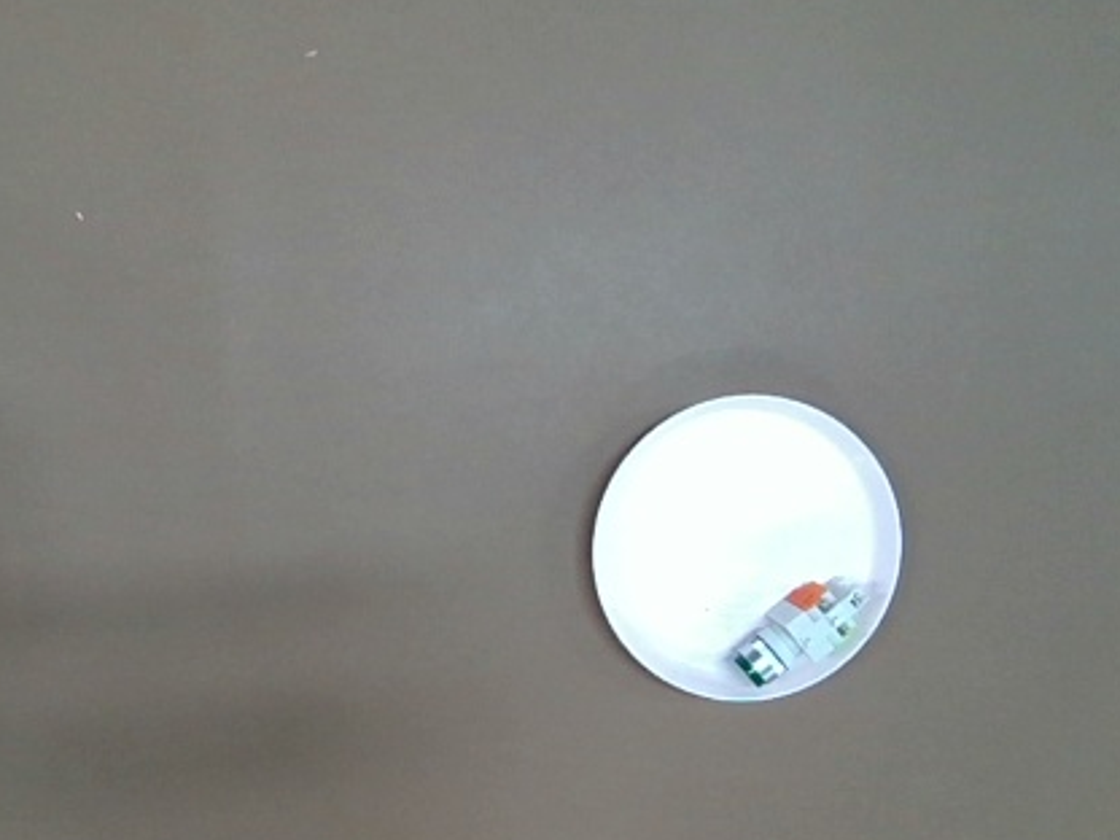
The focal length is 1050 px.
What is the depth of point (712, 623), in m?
0.639
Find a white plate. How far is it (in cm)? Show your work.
Location: (747, 496)
Endpoints: (593, 549), (900, 549)
Apparent size = 900 - 593 = 307 px
Physical size: about 18.5 cm
Distance = focal length * physical size / apparent size = 1050 * 18.5 / 307 = 63.3 cm
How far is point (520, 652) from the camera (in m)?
0.648
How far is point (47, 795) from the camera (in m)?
0.661
